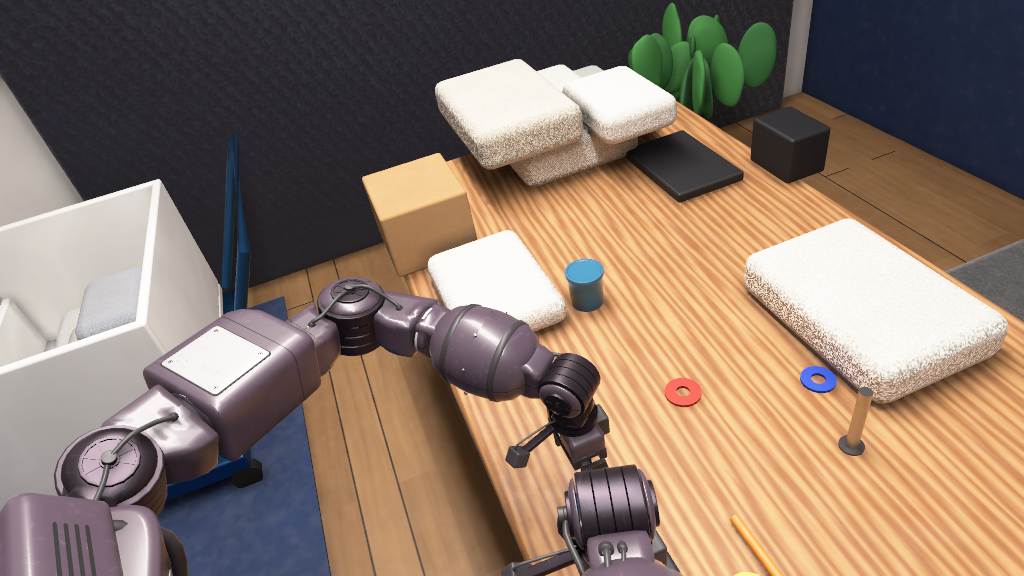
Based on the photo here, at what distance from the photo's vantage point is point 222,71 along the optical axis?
2.517 metres

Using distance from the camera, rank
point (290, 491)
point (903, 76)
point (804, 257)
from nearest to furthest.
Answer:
point (804, 257) < point (290, 491) < point (903, 76)

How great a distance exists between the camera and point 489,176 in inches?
78.77

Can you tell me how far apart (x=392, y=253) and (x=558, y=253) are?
0.408 metres

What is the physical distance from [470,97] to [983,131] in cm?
226.6

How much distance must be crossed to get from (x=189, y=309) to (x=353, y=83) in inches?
44.03

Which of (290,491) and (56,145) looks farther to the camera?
(56,145)

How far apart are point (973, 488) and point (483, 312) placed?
0.809m

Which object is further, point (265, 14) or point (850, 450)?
point (265, 14)

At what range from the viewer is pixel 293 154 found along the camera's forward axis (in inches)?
109.87

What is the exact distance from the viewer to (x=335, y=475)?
7.170 ft

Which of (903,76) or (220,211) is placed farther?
(903,76)

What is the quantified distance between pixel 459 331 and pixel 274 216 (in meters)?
2.248

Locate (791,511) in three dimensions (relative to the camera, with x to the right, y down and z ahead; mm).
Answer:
(440, 352, 1049)

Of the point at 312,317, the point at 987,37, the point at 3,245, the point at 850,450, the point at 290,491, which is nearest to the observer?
the point at 312,317

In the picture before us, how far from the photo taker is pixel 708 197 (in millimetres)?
1741

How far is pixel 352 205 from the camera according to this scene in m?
3.017

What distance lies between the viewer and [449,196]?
1599mm

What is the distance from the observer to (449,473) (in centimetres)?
212.2

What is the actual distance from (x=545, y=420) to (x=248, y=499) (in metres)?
1.343

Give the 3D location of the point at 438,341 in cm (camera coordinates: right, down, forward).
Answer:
(-10.3, 7.5, 93.2)

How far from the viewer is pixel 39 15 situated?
7.296ft

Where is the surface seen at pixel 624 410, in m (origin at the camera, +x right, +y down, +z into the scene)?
(0.211, 0.230, 1.252)
